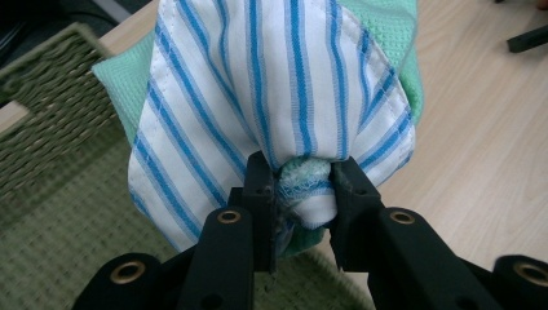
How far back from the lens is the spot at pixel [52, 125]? 0.29 m.
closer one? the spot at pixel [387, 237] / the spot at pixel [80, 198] The spot at pixel [387, 237].
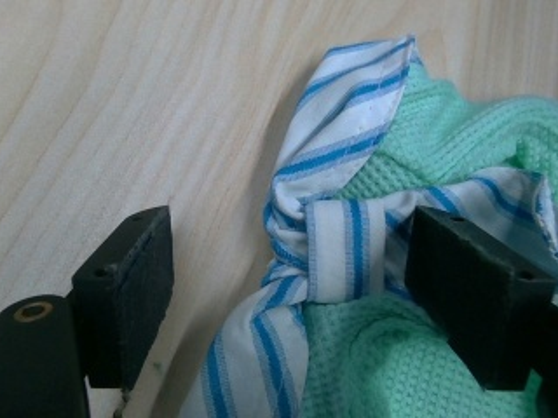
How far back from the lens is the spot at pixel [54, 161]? 0.11 m.
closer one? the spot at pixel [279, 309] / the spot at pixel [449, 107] The spot at pixel [279, 309].
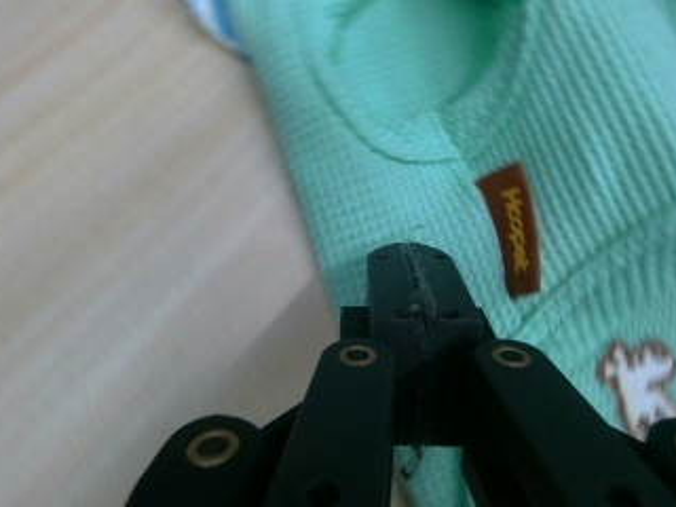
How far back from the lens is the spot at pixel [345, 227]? 0.10 m.
